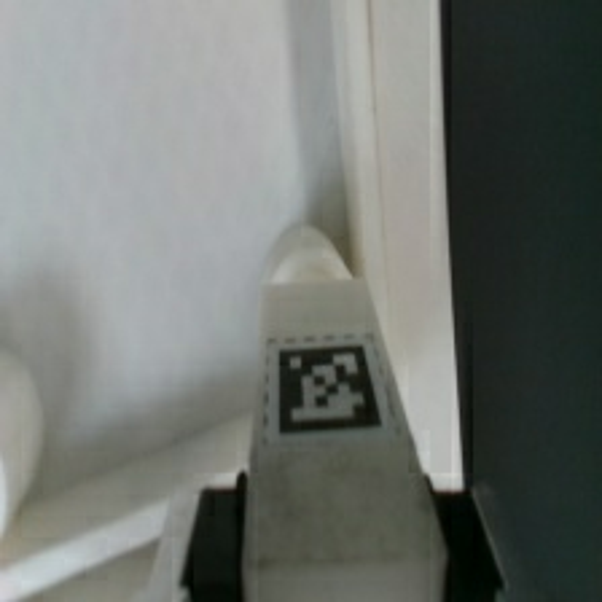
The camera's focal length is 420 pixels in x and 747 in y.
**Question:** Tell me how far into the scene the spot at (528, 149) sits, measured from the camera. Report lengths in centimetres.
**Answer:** 16.4

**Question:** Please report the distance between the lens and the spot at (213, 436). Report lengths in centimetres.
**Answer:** 15.9

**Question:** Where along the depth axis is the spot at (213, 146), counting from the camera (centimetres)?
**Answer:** 15.1

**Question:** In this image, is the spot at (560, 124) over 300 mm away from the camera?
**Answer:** nope

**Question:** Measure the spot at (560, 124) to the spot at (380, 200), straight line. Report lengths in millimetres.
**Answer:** 83

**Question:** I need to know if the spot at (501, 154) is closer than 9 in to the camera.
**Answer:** yep

